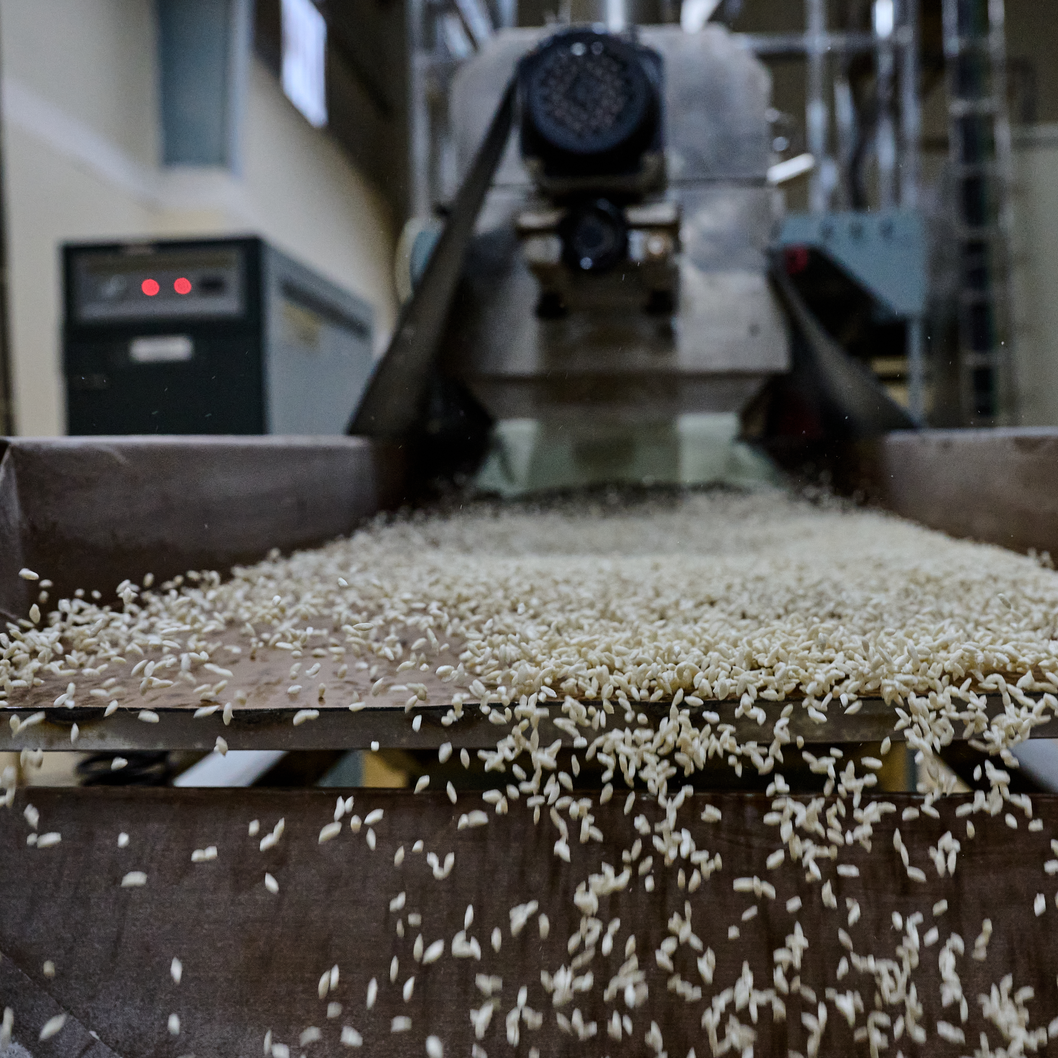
Estimate the depth separation of the spot at (592, 465) relative to the black electric motor at (592, 117). Report lengths in cm. Answer in a sentence.
Along the optical axis, the spot at (592, 465) is offset behind the black electric motor at (592, 117) by 40.1 centimetres.
Let me know the depth of the spot at (896, 898). Report lengths in cm. Answer in a sentence.
Relative to the camera, the spot at (896, 898) sits at a depth of 52.7 centimetres.
What's the range from the camera to the spot at (829, 689) (cm)? Answer in a sentence.
From the viewpoint of this photo, the spot at (829, 689) is 55.2 centimetres away.
What's the z-distance of the spot at (57, 485) from the camera (cm)? Answer in a sentence.
The distance from the camera to the spot at (57, 485) is 65.2 centimetres.
Tell me how far it is between the spot at (57, 485) and the black electric motor at (592, 117). Report lengths in cm. Answer in a sentence.
From the spot at (57, 485) to the black electric motor at (592, 117) it is 61.3 centimetres.
Based on this photo, what's the distance between the spot at (896, 898) and the spot at (592, 465) (cm)? Answer in a sentence.
The estimated distance from the spot at (592, 465) to the spot at (896, 898) is 95.5 centimetres.
